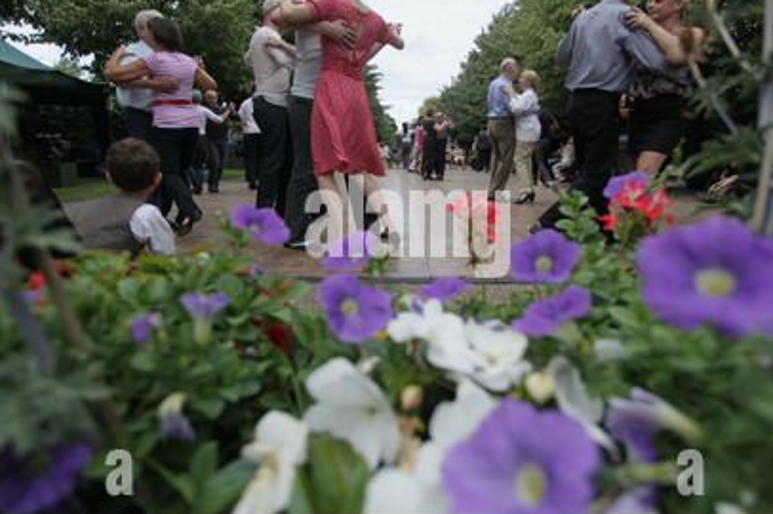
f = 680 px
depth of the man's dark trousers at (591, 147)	438 centimetres
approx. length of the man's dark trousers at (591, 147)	92 centimetres
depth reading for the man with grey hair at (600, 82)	429 centimetres
